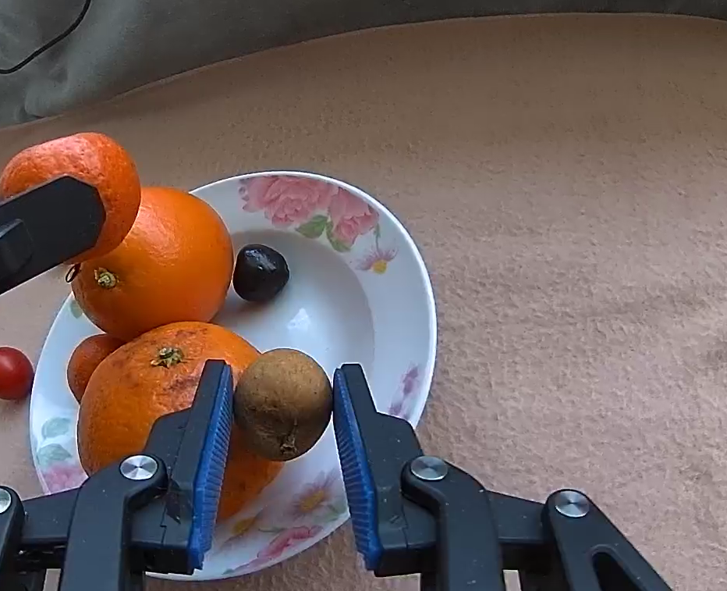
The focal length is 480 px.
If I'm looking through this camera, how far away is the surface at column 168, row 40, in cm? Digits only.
28.9
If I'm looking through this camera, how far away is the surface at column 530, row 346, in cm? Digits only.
17.4
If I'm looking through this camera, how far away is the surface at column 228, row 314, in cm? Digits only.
21.1
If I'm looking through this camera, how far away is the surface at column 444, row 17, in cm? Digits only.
27.9
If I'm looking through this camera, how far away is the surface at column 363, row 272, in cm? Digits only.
18.9
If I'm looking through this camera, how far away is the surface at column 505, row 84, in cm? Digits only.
24.7
